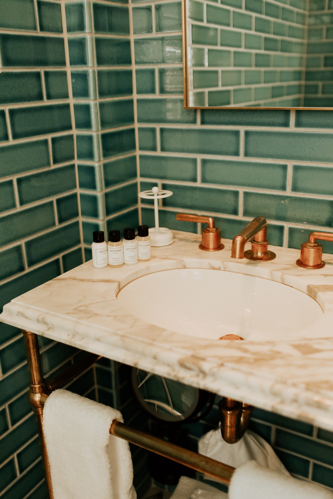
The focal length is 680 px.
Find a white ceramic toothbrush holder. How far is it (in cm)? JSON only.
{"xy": [158, 230], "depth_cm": 153.9}
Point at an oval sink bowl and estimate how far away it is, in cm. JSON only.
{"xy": [220, 304], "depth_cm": 143.4}
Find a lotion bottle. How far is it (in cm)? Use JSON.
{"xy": [115, 249], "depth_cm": 141.5}
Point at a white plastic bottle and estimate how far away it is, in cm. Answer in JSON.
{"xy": [99, 250], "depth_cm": 140.6}
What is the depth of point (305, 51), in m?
1.34
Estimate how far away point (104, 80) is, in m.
1.46
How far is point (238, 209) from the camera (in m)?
1.52
